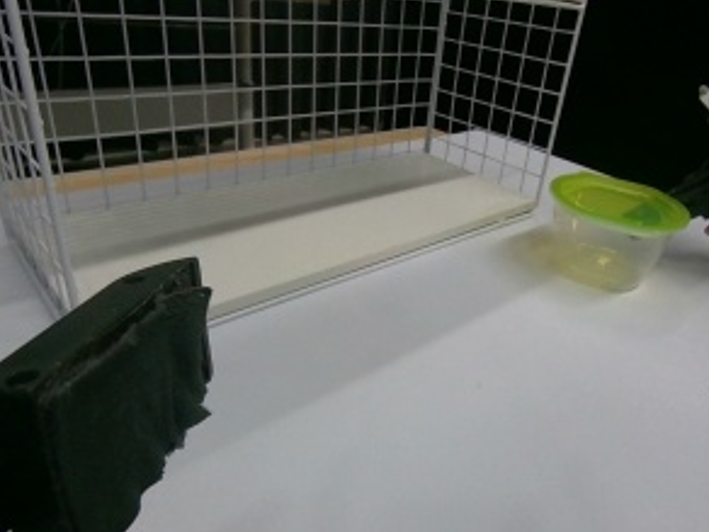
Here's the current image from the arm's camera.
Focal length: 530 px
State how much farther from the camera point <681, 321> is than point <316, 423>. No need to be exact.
10 centimeters.

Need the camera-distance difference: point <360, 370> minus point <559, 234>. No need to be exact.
-11 centimeters.

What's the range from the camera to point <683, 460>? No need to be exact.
24 centimeters.

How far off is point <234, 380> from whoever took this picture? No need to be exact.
28 centimeters.

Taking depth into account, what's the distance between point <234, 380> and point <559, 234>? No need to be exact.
26 centimeters.

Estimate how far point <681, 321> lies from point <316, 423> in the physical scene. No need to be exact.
27 centimeters.

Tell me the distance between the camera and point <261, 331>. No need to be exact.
32 centimeters.

